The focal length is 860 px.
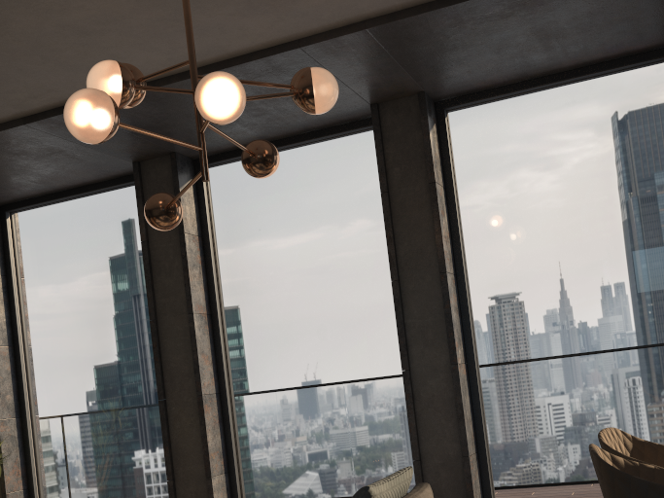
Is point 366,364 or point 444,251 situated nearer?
point 444,251

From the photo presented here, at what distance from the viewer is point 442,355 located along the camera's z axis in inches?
220

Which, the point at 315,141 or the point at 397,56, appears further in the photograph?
the point at 315,141

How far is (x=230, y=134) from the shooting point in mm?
6232

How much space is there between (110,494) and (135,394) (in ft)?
2.79

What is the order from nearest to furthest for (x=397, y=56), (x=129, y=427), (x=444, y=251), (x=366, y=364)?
(x=397, y=56), (x=444, y=251), (x=366, y=364), (x=129, y=427)

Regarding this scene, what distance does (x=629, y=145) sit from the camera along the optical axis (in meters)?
5.57

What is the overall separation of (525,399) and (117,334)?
327 cm

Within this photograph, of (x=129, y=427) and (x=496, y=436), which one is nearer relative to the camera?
(x=496, y=436)

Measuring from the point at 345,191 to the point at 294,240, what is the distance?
0.53m

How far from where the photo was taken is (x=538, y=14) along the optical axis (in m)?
4.80

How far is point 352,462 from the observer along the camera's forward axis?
6016mm

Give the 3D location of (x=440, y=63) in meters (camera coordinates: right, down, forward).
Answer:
(0.66, -1.10, 5.36)

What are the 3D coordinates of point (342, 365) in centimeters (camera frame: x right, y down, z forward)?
(8, 83, 612)

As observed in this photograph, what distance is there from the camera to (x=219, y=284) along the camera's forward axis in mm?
6563

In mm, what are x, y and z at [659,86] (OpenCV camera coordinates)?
(2052, -1009, 5547)

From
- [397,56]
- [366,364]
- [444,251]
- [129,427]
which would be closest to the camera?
[397,56]

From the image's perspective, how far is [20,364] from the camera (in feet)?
23.4

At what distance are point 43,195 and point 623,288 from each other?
464 centimetres

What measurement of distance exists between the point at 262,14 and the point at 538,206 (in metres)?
2.28

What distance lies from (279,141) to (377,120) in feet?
2.90

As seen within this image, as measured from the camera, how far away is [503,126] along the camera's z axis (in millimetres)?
5887

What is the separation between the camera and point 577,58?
18.2ft
